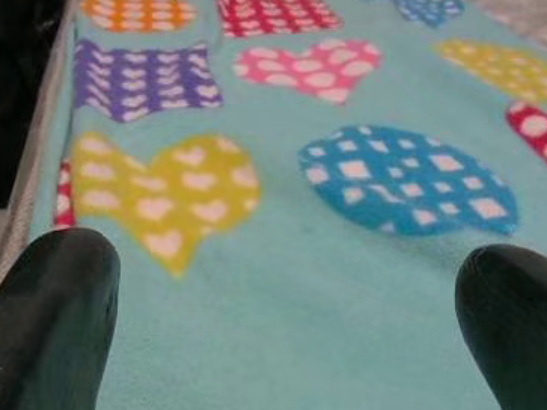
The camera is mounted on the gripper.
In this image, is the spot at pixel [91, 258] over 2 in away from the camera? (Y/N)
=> Y
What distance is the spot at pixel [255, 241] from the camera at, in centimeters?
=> About 31.6 cm.
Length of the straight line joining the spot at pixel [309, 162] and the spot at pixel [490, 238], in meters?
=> roughly 0.118 m
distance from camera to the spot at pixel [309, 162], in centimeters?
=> Roughly 38.8 cm.
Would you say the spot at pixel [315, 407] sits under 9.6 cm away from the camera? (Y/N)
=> N
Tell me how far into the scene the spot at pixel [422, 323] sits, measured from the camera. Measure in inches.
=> That's 10.8 in.
